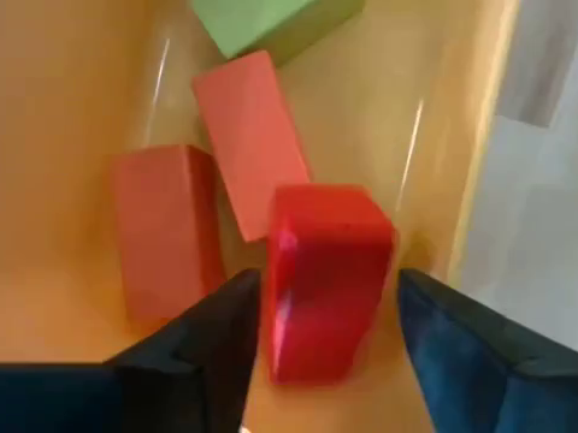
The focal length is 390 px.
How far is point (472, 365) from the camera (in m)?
0.070
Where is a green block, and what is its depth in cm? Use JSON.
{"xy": [270, 24], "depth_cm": 12.9}
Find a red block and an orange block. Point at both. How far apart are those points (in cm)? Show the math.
Red block: pixel (324, 283), depth: about 9.6 cm
Orange block: pixel (253, 143), depth: about 12.7 cm
Gap in the image plane: about 4.5 cm
Depth gap = 12.7 - 9.6 = 3.1 cm
Total distance = sqrt(gap in the image plane^2 + depth gap^2) = sqrt(4.5^2 + 3.1^2) = 5.5 cm
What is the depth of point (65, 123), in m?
0.128
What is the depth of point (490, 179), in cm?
15.2
